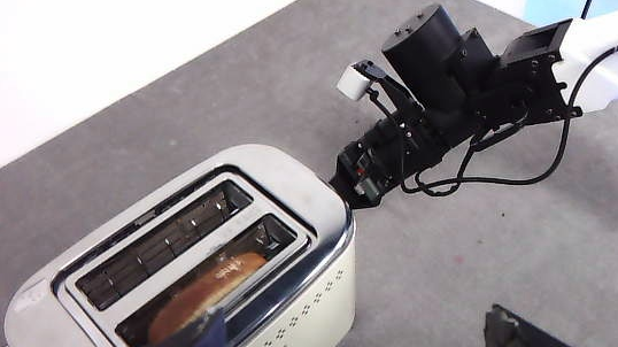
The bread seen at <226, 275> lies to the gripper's left.
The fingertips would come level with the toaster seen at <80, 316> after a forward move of twenty centimetres.
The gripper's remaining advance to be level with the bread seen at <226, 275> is twenty-three centimetres.
